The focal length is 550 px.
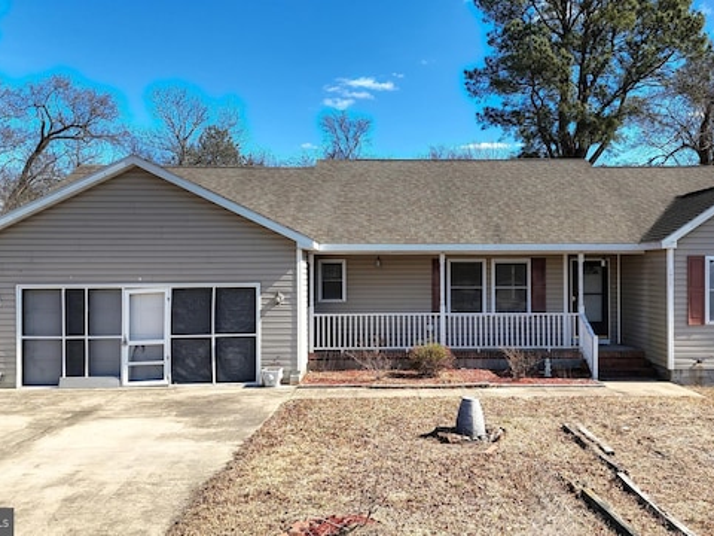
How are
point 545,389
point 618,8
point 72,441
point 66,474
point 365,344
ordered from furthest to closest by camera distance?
point 618,8 → point 365,344 → point 545,389 → point 72,441 → point 66,474

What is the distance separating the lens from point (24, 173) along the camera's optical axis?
32.6 m

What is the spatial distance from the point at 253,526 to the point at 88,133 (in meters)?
35.1

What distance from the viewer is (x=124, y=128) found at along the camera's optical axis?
119 feet

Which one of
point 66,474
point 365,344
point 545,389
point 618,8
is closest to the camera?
point 66,474

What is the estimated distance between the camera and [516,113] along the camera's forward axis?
28.0 m

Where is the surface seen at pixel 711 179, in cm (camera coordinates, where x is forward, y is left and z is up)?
(1525, -1030, 257)

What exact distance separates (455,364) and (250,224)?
18.0 ft

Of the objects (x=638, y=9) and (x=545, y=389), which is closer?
(x=545, y=389)

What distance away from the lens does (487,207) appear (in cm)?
1417

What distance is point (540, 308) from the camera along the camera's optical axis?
13.4 meters

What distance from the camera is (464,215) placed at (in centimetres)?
1382

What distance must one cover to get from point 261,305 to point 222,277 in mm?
967

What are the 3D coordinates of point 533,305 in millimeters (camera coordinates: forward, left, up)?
(13496, -4412, -950)

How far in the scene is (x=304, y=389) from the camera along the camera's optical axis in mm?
11087

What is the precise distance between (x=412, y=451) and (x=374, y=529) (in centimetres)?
222

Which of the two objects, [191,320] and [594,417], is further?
[191,320]

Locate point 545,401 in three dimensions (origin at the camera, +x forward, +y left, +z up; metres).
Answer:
(9.65, -3.37, -2.39)

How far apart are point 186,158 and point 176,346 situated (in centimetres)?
2842

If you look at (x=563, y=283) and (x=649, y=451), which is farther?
(x=563, y=283)

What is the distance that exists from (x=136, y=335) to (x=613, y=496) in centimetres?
938

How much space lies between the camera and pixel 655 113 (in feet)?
89.6

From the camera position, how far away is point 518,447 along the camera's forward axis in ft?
23.0
